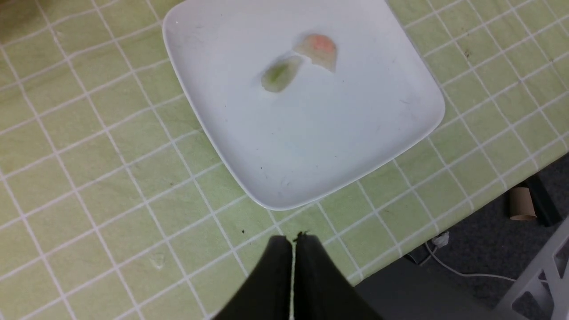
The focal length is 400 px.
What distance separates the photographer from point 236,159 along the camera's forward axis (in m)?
0.39

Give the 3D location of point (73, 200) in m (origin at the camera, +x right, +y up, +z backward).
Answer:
(-0.190, -0.032, -0.361)

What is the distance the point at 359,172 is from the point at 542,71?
27.0 centimetres

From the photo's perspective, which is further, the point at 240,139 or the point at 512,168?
the point at 512,168

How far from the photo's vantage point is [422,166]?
0.43 meters

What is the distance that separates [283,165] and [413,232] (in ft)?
0.49

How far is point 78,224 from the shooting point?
1.172ft

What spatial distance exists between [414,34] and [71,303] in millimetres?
437

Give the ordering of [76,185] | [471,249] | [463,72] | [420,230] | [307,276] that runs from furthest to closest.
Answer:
[471,249]
[463,72]
[420,230]
[76,185]
[307,276]

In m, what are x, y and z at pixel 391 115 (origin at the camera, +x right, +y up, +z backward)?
(0.112, 0.052, -0.426)

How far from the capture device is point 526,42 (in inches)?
18.94

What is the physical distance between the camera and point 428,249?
3.928ft

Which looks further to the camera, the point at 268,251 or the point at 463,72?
the point at 463,72

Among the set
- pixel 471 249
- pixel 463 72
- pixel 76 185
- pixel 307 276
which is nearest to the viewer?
pixel 307 276

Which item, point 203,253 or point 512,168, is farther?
point 512,168

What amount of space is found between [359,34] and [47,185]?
1.129 feet

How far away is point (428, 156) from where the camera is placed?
0.43m

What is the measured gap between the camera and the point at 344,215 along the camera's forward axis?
0.40 m

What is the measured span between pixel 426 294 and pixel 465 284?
0.65 meters

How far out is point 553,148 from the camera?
18.08 inches

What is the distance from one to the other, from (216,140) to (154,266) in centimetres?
12.7

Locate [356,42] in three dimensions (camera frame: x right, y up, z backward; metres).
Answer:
(0.076, 0.134, -0.438)

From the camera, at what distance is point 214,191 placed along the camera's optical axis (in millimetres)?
383
